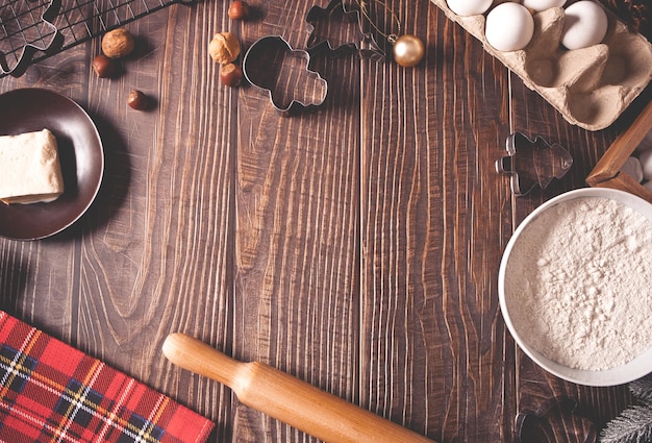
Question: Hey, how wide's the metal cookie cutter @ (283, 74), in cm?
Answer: 5.1

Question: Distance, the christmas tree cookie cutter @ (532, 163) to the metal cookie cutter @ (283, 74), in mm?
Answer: 239

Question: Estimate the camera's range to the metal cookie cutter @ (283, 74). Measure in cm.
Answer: 82.0

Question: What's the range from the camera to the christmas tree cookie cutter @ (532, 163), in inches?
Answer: 32.2

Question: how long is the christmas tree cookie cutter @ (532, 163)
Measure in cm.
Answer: 6.8

